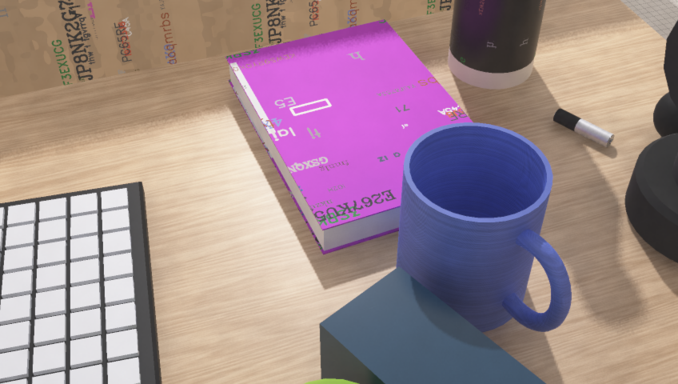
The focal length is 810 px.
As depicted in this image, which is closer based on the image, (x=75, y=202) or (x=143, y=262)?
(x=143, y=262)

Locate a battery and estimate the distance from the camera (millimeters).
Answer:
[584,127], 579 millimeters

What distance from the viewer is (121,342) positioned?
1.434 feet

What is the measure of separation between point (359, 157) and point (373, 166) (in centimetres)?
1.3

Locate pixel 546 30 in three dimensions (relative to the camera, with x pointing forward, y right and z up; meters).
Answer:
(0.686, 0.175, 0.137)

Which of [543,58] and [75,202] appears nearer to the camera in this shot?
[75,202]

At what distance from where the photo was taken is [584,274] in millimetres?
493

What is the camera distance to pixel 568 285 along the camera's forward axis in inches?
15.75

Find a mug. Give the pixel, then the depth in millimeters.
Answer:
(480, 248), 411 millimeters

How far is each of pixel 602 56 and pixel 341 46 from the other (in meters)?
0.213

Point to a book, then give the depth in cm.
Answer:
(342, 124), 56.0 cm

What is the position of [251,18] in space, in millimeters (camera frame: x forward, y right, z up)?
(916, -99, 196)

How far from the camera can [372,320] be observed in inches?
15.77

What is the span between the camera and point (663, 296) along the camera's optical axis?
481 millimetres

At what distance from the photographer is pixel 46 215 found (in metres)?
0.506

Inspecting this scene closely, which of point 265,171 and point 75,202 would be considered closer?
point 75,202

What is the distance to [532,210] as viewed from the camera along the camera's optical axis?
40.4 centimetres

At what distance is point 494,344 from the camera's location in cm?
39.0

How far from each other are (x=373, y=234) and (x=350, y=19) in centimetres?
50.5
